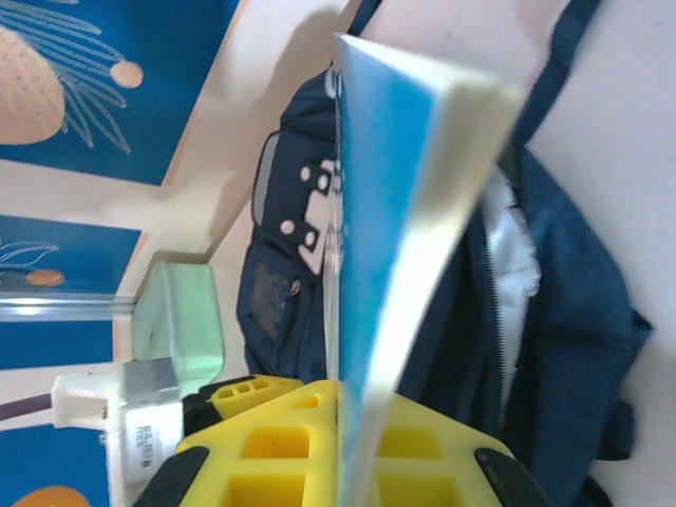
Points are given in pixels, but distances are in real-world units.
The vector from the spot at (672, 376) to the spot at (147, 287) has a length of 81.5cm.
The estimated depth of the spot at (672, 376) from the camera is 23.0cm.
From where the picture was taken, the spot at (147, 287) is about 82.0cm away.
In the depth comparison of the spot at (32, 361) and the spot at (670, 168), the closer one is the spot at (670, 168).
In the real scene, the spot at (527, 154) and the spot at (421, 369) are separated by 15.4cm, point to point.
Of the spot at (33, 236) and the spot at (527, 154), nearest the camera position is the spot at (527, 154).
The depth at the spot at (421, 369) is 26.4cm.
